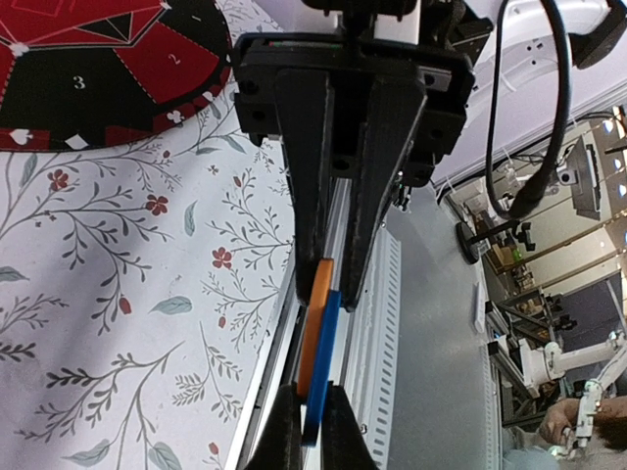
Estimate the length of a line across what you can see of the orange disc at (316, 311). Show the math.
Physical size ≈ 4.1 cm
Edges: (299, 396), (327, 259)
Size in the image = sqrt((327 - 299)^2 + (396 - 259)^2) = 140 px
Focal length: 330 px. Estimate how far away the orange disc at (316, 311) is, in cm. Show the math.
Depth = focal length * physical size / size in the image = 330 * 4.1 / 140 = 9.7 cm
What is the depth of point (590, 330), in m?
2.54
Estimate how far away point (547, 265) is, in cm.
419.5
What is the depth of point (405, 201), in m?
0.57
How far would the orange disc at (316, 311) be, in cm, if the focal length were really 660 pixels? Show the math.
Depth = focal length * physical size / size in the image = 660 * 4.1 / 140 = 19.3 cm
